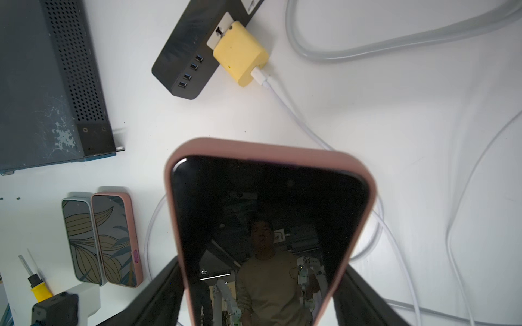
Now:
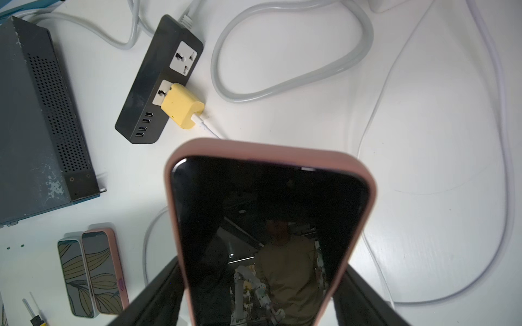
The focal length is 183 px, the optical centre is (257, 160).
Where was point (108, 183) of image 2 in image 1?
[127, 142]
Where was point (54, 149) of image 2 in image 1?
[64, 89]
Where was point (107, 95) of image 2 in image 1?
[134, 30]
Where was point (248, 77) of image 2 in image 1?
[335, 28]
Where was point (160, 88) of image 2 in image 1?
[219, 24]
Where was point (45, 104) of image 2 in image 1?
[54, 27]
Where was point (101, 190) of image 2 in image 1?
[118, 148]
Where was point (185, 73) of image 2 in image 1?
[249, 10]
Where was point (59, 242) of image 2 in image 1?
[64, 201]
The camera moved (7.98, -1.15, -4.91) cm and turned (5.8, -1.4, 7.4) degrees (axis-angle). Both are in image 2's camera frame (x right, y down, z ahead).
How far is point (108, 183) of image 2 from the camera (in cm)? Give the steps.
Same point in image 1: (127, 142)
Lens distortion: small
Without the rotation = (127, 142) rotated by (-5.8, 1.4, -7.4) degrees = (134, 177)
Shift in x = 134 − 108 = 26 px
Pixels from centre = 134 − 257 = -123 px
Depth = (focal length × move right − pixels from centre × move ahead) ÷ shift = (183 × 7.98 − (-123) × (-4.91)) ÷ 26 = (1460.34 − 603.93) ÷ 26 = 856.41 ÷ 26 = 32.9 cm
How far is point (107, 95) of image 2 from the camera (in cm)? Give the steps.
Same point in image 1: (134, 30)
Lens distortion: small, but non-square pixels can throw off triangulation
Depth ≈ 31.7 cm
